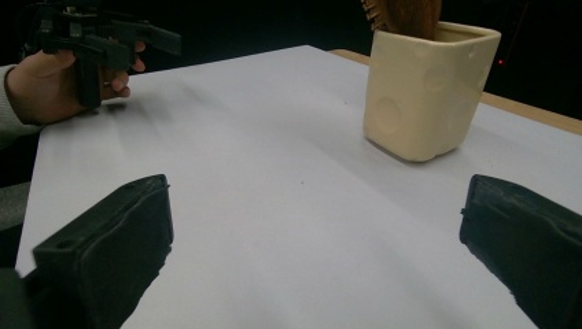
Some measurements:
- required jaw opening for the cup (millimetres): 97
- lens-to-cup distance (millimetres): 228
